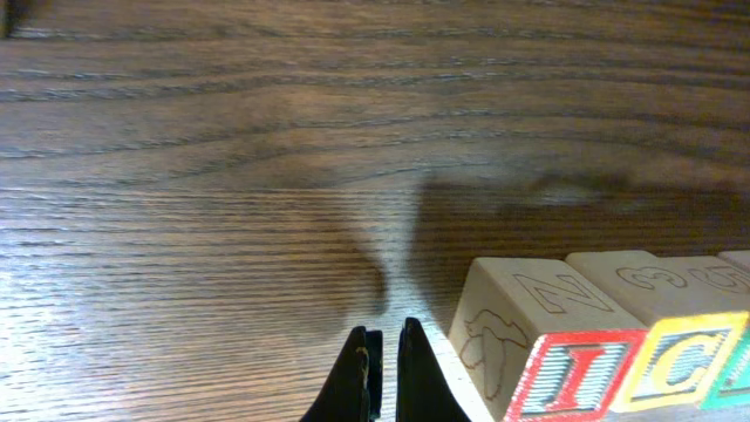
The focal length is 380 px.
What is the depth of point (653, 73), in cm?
9.3
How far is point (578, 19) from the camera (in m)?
0.084
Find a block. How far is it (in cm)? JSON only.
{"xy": [545, 338], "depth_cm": 7.7}
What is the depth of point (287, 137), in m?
0.080
